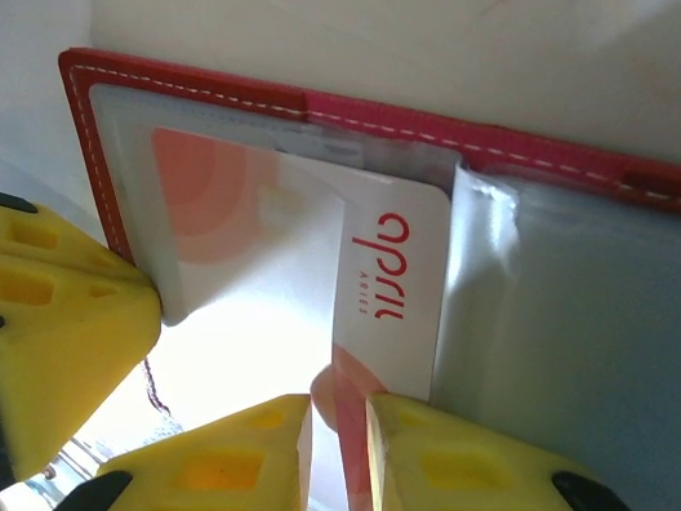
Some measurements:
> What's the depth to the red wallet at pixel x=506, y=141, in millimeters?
62 millimeters
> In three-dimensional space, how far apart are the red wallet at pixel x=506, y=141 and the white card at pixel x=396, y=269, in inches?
1.0 inches
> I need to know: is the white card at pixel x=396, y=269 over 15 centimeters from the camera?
no
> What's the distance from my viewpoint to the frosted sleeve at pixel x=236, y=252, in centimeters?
9.7 centimeters
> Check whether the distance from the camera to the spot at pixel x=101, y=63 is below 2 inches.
no
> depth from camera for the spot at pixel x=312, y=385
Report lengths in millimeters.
105 millimeters
